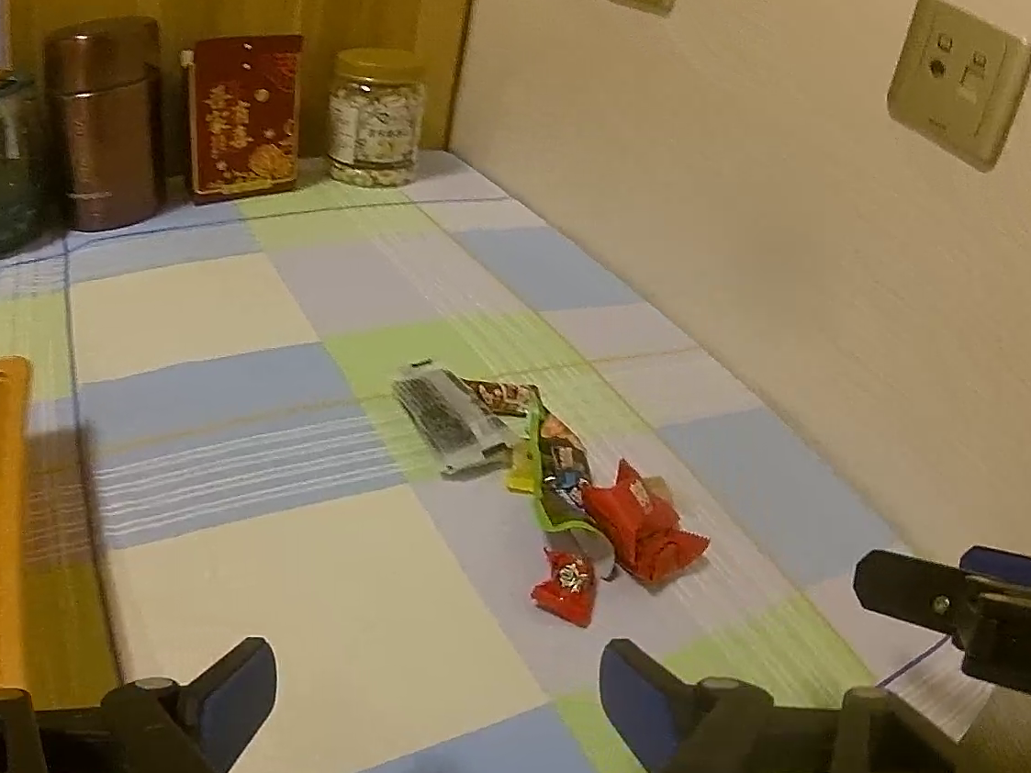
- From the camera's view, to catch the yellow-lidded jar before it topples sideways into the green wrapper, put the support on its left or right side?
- Right
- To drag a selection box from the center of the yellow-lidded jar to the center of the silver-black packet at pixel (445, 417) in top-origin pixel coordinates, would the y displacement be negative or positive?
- Positive
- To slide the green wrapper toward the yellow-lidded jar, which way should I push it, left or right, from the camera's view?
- Left
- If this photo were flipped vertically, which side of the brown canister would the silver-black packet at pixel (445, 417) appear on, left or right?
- Right
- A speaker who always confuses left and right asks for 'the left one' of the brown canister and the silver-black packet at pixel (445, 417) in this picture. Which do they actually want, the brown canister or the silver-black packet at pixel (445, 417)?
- The silver-black packet
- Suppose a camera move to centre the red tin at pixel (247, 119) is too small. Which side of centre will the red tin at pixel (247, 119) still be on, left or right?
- Left
